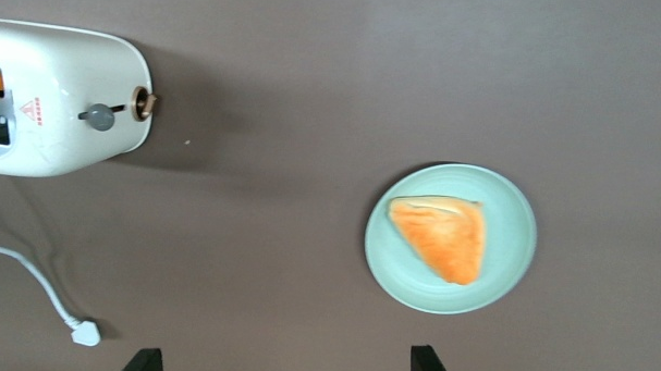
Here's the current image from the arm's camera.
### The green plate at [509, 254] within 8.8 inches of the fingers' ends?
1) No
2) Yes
1

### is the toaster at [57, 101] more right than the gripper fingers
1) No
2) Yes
1

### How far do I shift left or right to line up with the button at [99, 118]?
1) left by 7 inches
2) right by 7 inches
1

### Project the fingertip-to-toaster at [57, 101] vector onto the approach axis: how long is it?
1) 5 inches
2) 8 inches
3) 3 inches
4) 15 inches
2

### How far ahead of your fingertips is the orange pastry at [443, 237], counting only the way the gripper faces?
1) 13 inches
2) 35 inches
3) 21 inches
1

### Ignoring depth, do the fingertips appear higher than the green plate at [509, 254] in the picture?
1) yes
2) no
2

